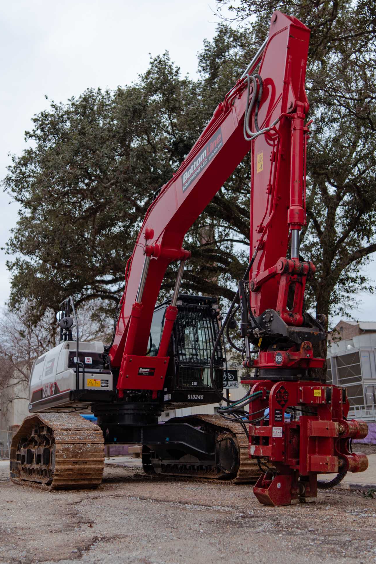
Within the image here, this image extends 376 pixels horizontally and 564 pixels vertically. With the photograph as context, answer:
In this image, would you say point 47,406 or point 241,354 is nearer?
point 47,406

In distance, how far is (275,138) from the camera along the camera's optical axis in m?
6.57

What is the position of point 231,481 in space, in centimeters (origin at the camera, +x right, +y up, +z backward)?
(66, -302, -911)

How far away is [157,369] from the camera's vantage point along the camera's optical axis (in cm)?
975

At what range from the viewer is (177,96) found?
16476mm

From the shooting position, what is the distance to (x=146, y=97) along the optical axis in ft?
53.7

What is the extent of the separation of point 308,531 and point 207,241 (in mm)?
14393

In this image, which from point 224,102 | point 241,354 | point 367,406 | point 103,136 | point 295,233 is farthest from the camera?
point 367,406

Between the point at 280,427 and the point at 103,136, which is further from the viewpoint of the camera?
the point at 103,136

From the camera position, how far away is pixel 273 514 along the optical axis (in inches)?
214

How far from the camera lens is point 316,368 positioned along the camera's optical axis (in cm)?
614

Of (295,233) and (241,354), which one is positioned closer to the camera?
(295,233)

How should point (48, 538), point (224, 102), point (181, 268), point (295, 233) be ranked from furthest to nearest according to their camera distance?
1. point (181, 268)
2. point (224, 102)
3. point (295, 233)
4. point (48, 538)

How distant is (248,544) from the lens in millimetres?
4357

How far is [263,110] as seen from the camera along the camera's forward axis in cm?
696

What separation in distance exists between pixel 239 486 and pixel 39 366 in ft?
16.0

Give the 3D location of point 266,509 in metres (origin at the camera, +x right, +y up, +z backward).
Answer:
(0.76, -2.19, -5.77)

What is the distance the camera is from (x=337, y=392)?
19.6 ft

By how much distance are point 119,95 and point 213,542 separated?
1441 centimetres

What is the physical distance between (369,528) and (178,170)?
5.55 metres

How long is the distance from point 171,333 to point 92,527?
16.3ft

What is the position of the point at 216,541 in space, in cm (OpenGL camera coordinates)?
(22, -195, -451)

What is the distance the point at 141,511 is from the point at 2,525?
4.57 ft
